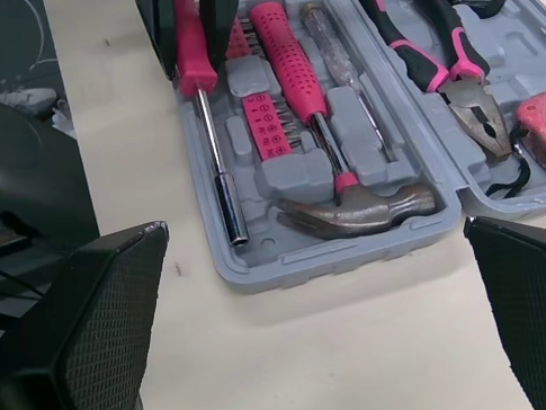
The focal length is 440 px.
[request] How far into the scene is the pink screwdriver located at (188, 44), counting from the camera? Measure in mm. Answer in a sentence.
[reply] I'd estimate 232 millimeters.
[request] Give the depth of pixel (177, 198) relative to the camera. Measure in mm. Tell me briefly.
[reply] About 237 millimeters.
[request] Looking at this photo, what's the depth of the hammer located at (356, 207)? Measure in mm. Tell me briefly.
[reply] 212 millimeters.
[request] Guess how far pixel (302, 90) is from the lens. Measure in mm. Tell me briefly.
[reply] Roughly 251 millimeters.
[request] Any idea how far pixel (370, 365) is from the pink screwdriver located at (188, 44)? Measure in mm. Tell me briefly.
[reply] Straight line: 182 millimeters.
